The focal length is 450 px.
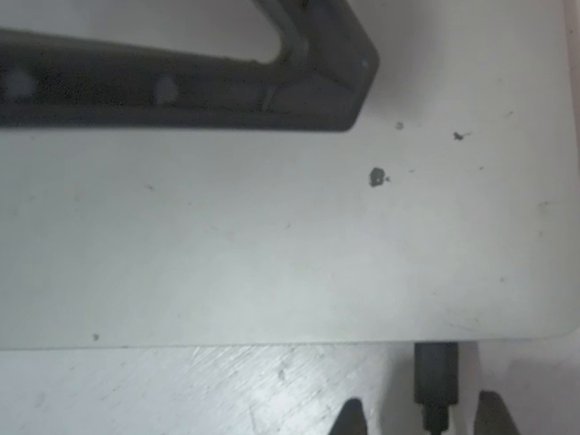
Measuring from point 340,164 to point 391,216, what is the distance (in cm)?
1.7

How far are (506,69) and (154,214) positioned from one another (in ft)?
0.30

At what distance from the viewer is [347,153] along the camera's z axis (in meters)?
0.10

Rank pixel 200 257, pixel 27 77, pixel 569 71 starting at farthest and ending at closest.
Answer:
pixel 200 257, pixel 569 71, pixel 27 77

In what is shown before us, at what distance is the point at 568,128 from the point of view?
9.0cm

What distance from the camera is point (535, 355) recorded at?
9.6cm

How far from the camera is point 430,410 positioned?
0.09m

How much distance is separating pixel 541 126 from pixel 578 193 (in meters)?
0.02

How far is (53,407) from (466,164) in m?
0.12

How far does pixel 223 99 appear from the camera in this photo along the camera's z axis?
72 millimetres

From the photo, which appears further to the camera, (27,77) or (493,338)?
(493,338)

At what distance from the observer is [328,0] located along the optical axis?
72 millimetres

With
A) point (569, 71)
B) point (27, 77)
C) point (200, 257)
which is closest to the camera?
point (27, 77)

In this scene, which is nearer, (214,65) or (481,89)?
(214,65)

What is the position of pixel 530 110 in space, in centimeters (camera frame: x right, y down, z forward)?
(5.5, -2.3, 9.2)

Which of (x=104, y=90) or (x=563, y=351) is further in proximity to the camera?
(x=563, y=351)

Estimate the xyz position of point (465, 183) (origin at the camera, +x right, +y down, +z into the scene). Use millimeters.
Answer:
(40, -7, 94)

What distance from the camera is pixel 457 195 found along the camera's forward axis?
0.10 metres

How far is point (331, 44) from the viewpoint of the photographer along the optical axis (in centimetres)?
7.7

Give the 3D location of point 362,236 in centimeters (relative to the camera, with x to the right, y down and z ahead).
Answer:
(1.7, 0.4, 10.1)

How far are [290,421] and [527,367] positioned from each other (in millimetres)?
57

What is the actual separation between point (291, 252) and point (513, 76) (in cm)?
6.4

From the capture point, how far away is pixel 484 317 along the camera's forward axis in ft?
0.30
